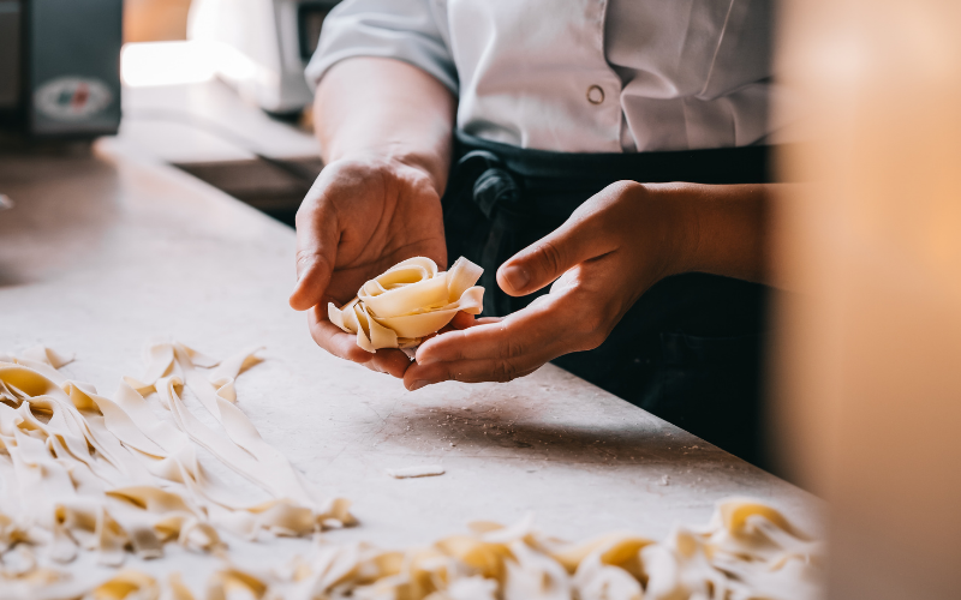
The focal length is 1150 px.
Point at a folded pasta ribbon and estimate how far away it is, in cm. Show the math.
Position in the image: (410, 303)
Edges: (339, 327), (483, 271)
Apparent size = √((483 − 339)² + (327 − 271)²) = 155 px
Physical size ≈ 7.6 cm
Depth = focal length × physical size / apparent size = 1150 × 7.6 / 155 = 56.4 cm
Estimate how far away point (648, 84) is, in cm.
63.0
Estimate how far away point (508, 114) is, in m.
0.67
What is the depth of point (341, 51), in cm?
78.7
